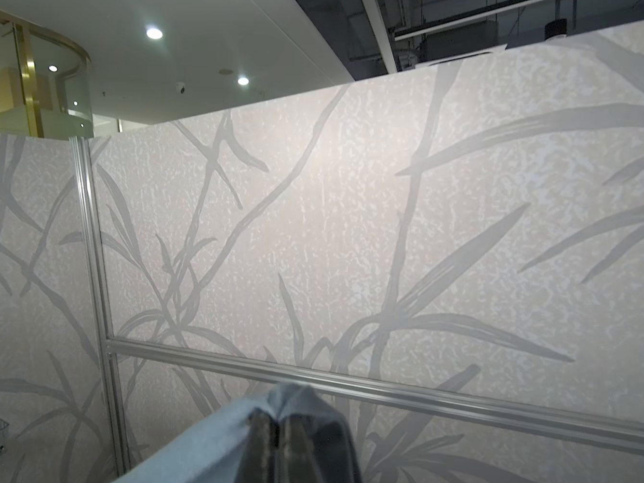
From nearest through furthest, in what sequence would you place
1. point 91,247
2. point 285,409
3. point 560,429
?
point 285,409
point 560,429
point 91,247

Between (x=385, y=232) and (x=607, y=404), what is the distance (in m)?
0.41

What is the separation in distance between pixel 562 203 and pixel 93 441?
121.7 cm

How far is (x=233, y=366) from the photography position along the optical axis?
0.77m

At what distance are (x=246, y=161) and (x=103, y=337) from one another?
65.9 centimetres

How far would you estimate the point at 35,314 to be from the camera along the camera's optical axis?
707 millimetres

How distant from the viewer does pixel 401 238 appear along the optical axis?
63.5cm

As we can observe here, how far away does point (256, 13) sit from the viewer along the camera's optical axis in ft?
7.73

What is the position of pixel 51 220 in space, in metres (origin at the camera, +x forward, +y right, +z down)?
(0.742, -0.698, -0.050)

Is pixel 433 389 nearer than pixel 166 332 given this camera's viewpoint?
Yes

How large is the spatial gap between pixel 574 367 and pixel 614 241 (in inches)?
7.68

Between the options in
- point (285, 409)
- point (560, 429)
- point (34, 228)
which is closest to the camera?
point (285, 409)

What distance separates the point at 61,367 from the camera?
76.9 cm

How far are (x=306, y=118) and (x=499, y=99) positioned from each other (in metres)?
0.32

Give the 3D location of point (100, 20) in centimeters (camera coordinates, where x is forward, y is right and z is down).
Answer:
(210.0, -159.5, -149.8)

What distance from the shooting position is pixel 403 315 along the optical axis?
0.66 metres

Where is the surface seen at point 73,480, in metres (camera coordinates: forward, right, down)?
(0.802, -0.673, 0.610)

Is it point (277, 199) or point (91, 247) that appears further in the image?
point (91, 247)

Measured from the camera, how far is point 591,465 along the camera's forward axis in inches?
23.90

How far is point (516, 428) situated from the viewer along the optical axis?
24.25 inches

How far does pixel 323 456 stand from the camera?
98mm

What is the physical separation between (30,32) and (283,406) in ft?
10.50
